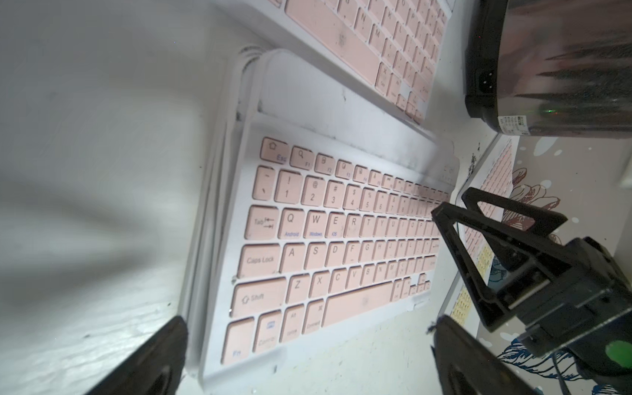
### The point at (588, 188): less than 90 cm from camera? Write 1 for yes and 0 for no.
1

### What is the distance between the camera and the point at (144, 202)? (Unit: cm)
about 9.8 cm

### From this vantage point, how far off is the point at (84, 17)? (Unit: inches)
about 3.0 in

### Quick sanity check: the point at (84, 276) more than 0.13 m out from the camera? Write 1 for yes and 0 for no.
0

